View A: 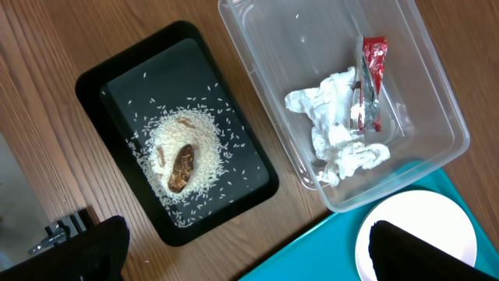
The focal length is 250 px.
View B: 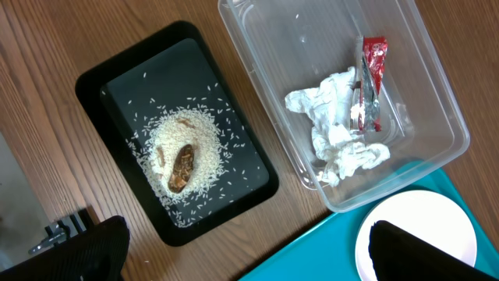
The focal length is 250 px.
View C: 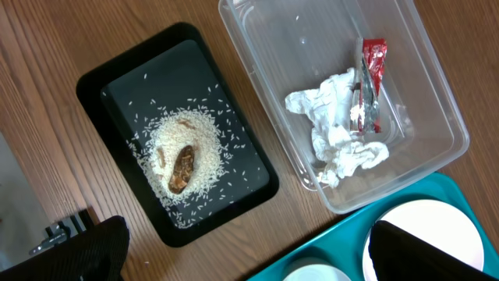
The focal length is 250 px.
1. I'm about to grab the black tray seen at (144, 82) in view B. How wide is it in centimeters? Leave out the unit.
19.3
